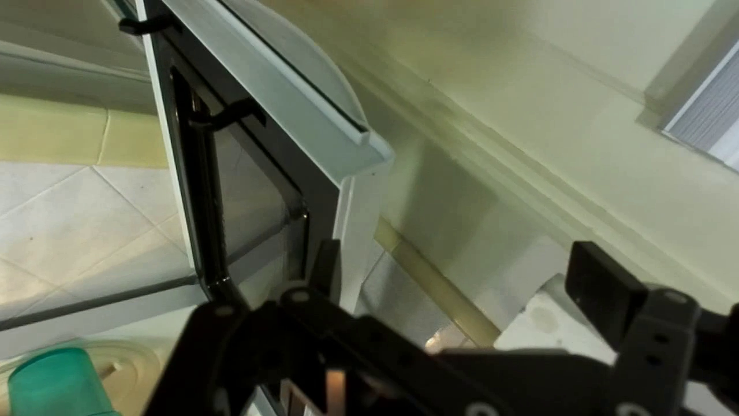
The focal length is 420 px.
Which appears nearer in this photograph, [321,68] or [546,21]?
[321,68]

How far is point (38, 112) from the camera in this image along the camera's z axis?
1.055 feet

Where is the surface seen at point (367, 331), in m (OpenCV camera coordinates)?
(-0.001, 0.027, 0.093)

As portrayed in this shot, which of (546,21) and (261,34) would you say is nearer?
(261,34)

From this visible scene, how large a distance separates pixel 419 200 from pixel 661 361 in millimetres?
348

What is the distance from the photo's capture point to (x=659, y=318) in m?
0.101

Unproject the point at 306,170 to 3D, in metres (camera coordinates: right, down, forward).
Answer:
(-0.030, -0.018, 0.193)

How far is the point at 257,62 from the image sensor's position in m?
0.229

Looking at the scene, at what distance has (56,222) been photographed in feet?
1.275

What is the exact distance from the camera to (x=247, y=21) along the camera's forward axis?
25.0cm

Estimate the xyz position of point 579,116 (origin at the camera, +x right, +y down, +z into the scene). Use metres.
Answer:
(0.199, -0.090, 0.407)

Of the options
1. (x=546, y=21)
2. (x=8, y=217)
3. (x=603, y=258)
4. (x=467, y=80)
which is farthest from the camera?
(x=467, y=80)

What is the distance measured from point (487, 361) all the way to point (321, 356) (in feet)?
0.124

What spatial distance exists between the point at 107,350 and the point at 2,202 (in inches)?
7.71

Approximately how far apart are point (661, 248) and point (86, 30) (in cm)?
63.9

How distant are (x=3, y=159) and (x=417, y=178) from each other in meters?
0.348

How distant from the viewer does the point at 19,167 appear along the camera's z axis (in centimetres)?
33.9

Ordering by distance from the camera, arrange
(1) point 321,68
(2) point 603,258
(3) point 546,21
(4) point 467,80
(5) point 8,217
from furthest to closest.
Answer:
(4) point 467,80
(3) point 546,21
(5) point 8,217
(1) point 321,68
(2) point 603,258

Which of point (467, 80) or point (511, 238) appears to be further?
point (467, 80)

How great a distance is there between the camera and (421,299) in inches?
15.85

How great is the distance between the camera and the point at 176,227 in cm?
48.6

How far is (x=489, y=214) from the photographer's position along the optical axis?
0.381 m

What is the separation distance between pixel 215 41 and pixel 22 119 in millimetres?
191
